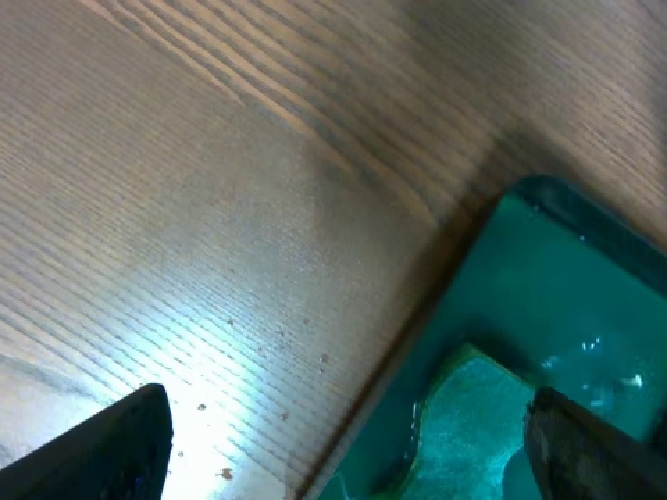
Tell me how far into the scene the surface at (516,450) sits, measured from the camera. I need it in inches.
Relative to the camera, the surface at (516,450) sits at a depth of 9.9in.
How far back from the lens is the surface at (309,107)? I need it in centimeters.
In camera coordinates, the surface at (309,107) has a depth of 26.7cm.
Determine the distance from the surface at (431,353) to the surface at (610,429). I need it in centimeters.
Measured point to point, the surface at (431,353) and the surface at (610,429) are 20.4cm apart.
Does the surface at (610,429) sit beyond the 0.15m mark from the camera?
No
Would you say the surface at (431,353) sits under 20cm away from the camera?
No
